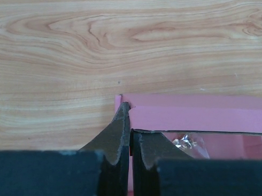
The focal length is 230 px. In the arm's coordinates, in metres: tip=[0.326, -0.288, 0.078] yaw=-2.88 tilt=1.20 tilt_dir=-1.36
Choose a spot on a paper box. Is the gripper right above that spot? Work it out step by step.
Paper box: pixel (223, 116)
Spot straight below the gripper: (122, 121)
Gap right in the image: about 0.045 m
Gap up in the image: about -0.009 m (measured parallel to the ground, though from here the point appears above the landing spot)
Image right, in the arm's axes = (cos(yaw), sin(yaw)) = (cos(-2.88), sin(-2.88)) = (-0.966, -0.259)
Image up, in the arm's axes = (-sin(yaw), cos(yaw)) = (0.259, -0.966)
Move = gap right * image right + gap up * image up = 0.045 * (-0.966, -0.259) + (-0.009) * (0.259, -0.966) = (-0.046, -0.003) m
Goal = tip + move = (0.326, -0.288) + (-0.046, -0.003) = (0.280, -0.291) m
Distance to move = sqrt((-0.046)^2 + (-0.003)^2) = 0.046 m
Lined up (within 0.02 m)? 0.046 >= 0.02, so no
